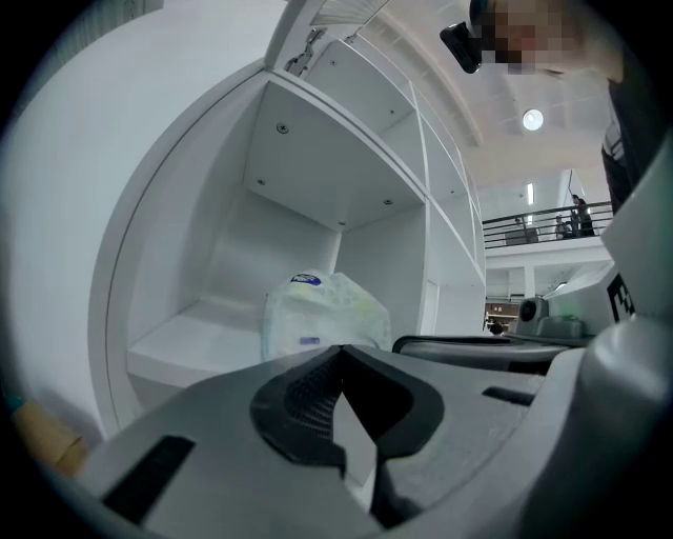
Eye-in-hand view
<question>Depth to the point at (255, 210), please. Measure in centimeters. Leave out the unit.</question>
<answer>29.6</answer>
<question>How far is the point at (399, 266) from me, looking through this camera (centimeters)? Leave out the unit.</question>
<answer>23.3</answer>
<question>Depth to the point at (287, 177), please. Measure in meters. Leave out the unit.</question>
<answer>0.228</answer>
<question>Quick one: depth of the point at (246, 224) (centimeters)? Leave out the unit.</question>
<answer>28.8</answer>
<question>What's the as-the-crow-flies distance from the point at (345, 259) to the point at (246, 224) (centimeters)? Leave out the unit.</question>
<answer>22.2</answer>
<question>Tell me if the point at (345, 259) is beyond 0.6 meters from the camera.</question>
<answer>no</answer>
